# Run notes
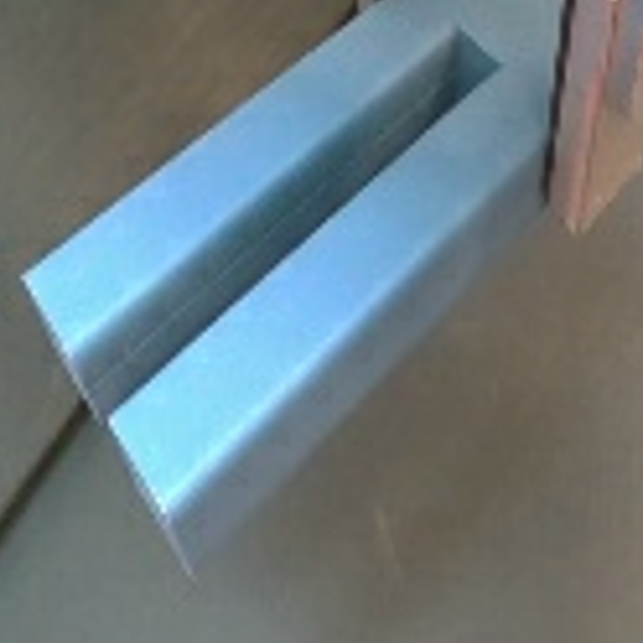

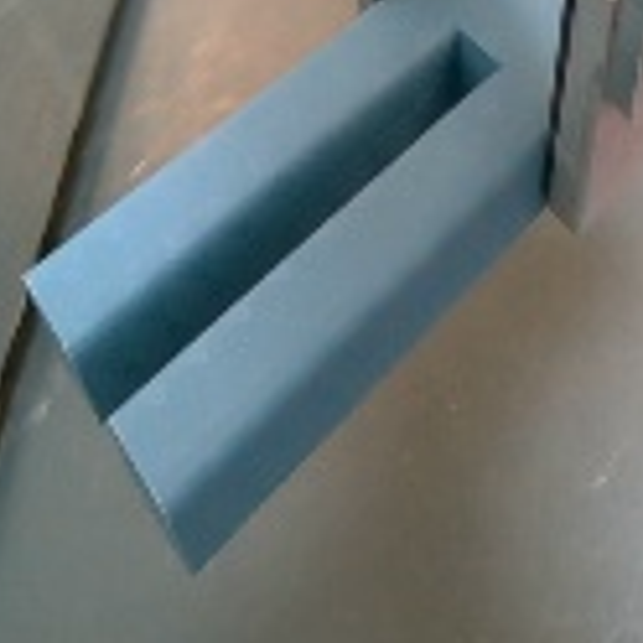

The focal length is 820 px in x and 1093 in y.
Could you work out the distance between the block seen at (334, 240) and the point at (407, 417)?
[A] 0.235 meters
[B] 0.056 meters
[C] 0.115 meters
C
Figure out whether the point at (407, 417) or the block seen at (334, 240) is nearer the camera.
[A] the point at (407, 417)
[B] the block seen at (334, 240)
B
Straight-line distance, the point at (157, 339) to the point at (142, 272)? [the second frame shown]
0.009 meters.
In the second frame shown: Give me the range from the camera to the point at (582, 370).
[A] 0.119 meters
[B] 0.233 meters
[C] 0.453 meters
B
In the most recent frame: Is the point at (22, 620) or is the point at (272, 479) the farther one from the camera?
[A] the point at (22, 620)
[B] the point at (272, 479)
A
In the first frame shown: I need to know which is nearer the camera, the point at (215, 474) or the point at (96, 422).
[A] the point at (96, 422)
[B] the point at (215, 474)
B
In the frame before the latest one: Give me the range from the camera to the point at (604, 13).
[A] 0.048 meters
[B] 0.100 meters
B
